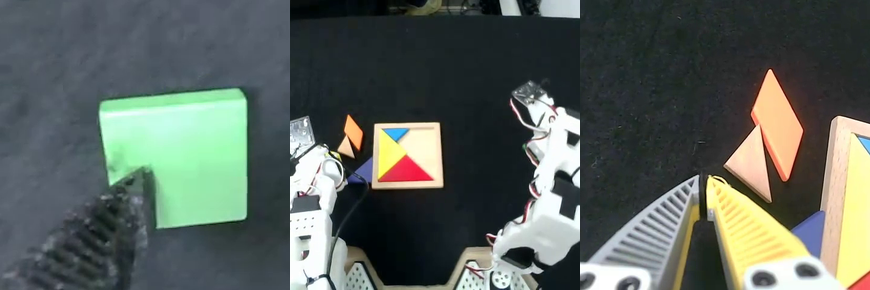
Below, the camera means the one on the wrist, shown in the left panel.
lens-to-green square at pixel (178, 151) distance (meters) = 0.12
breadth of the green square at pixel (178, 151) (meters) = 0.04
